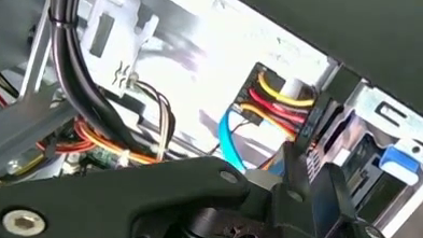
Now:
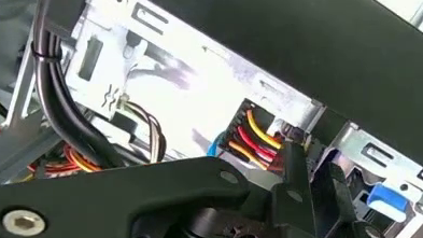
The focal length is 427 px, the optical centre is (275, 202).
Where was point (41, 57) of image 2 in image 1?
[58, 23]
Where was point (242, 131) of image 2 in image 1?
[254, 93]
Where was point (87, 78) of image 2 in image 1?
[98, 55]
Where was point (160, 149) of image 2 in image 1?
[170, 127]
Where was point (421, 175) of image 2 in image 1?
out of view
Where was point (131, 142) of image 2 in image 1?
[140, 124]
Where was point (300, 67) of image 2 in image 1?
[317, 23]
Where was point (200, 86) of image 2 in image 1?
[208, 67]
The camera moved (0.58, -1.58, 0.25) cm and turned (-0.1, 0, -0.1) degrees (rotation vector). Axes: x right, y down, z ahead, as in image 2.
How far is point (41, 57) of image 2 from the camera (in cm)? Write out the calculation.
Match in image 1: (58, 23)
Lens distortion: small
Corrected for the turn = (58, 23) rotated by (0.1, 0, 0.1) degrees = (58, 22)
Parallax in y = 22 − 57 = -35 px
Pixels from centre = 22 − 202 = -180 px
Depth = (focal length × move down − pixels from centre × move ahead) / parallax = (427 × (-1.58) − (-180) × 0.25) / (-35) = (-674.66 − (-45)) / (-35) = -629.66 / (-35) = 18.0 cm
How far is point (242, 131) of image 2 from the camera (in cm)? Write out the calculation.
Match in image 1: (254, 93)
Lens distortion: small
Corrected for the turn = (254, 93) rotated by (0.1, 0, 0.1) degrees = (254, 92)
Parallax in y = 92 − 131 = -39 px
Pixels from centre = 92 − 202 = -110 px
Depth = (focal length × move down − pixels from centre × move ahead) / parallax = (427 × (-1.58) − (-110) × 0.25) / (-39) = (-674.66 − (-27.5)) / (-39) = -647.16 / (-39) = 16.6 cm
